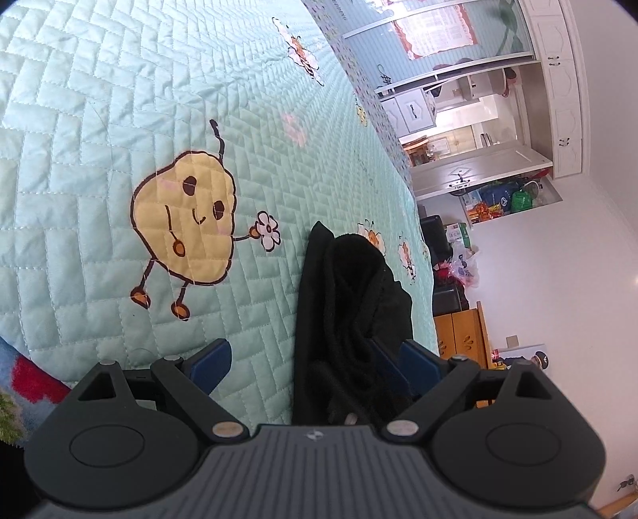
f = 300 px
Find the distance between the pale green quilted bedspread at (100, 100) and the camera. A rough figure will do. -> 103 mm.
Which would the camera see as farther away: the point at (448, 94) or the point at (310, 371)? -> The point at (448, 94).
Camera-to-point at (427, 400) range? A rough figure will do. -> 68 mm.
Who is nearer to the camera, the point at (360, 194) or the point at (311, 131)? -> The point at (311, 131).
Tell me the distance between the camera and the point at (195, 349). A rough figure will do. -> 133 mm.
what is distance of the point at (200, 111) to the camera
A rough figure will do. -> 174 mm.
